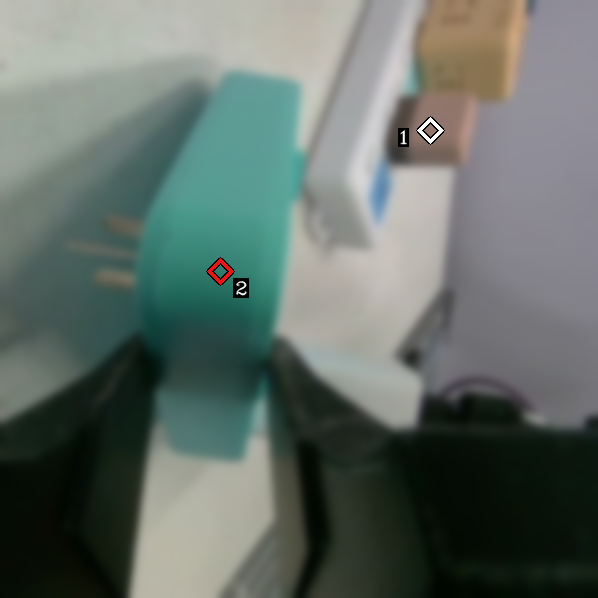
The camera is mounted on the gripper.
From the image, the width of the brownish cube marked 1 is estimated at 5cm.
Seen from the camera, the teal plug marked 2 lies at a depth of 11cm.
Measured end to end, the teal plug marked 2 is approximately 13cm.
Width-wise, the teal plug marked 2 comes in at 3cm.
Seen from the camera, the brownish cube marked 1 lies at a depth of 31cm.
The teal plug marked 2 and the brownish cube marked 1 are 26cm apart.
